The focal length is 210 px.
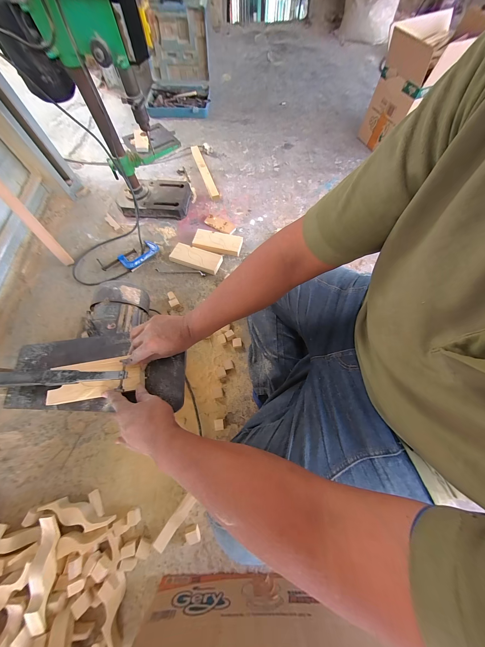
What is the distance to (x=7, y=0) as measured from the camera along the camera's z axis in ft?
1.46

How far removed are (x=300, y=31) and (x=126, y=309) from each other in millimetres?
2035

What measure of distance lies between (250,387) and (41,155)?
111.3 centimetres

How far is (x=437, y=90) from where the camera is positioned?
166mm

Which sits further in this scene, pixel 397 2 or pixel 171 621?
pixel 397 2

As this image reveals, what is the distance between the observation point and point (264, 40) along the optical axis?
4.368 feet

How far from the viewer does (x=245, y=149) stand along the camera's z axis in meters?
1.02

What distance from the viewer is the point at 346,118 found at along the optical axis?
104.2 cm

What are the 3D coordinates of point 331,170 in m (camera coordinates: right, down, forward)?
(0.398, -0.684, 0.929)

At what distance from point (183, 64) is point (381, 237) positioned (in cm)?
169.1

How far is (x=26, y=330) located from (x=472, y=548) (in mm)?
986

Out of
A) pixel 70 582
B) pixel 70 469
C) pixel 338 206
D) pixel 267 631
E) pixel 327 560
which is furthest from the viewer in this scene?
pixel 70 469

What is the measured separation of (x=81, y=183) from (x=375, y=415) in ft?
4.38

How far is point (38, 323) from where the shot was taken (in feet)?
2.19

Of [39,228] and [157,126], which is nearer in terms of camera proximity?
[39,228]

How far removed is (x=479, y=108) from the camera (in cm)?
13.8

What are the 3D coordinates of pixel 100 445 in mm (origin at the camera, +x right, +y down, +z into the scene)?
(-367, 314, 536)

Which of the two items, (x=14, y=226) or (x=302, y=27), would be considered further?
(x=302, y=27)

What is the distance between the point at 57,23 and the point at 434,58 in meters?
1.11

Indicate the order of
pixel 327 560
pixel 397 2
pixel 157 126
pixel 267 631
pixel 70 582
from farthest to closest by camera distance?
pixel 397 2 → pixel 157 126 → pixel 70 582 → pixel 267 631 → pixel 327 560

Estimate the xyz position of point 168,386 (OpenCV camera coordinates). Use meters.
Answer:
(-0.154, 0.131, 0.431)

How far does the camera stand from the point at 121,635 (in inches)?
15.90

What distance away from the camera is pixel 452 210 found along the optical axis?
0.553ft
